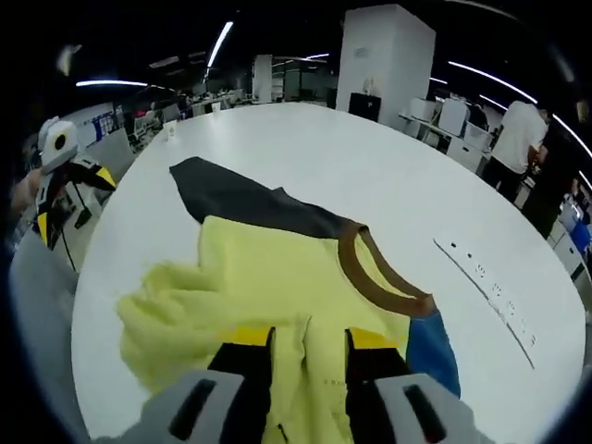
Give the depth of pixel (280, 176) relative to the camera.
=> 13.6 inches.
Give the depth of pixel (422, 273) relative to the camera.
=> 7.9 inches.
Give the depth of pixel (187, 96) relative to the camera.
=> 130.5 inches.
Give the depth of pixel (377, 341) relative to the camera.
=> 3.3 inches.
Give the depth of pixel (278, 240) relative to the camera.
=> 8.7 inches.
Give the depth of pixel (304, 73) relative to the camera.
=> 138.8 inches.
